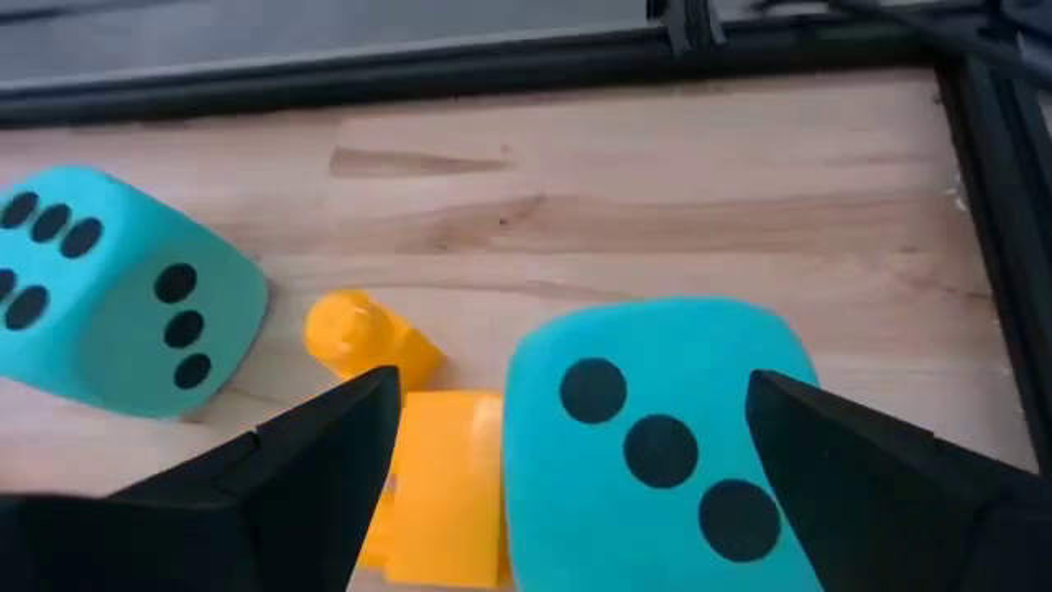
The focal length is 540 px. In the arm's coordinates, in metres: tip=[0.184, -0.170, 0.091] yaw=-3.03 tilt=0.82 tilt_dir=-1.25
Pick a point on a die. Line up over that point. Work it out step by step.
Die: pixel (659, 444)
Where the gripper would land: (590, 415)
Offset right in the image ≈ 0.015 m
Offset up in the image ≈ -0.008 m
Image right, in the arm's axes = (cos(yaw), sin(yaw)) = (cos(-3.03), sin(-3.03)) = (-0.994, -0.111)
Image up, in the arm's axes = (-sin(yaw), cos(yaw)) = (0.111, -0.994)
Move = offset right * image right + offset up * image up = 0.015 * (-0.994, -0.111) + (-0.008) * (0.111, -0.994) = (-0.016, 0.006) m
Goal = tip + move = (0.184, -0.170) + (-0.016, 0.006) = (0.168, -0.164) m
Length of the move = sqrt((-0.016)^2 + 0.006^2) = 0.017 m
Already lined up (within 0.02 m)? 0.017 < 0.02, so yes
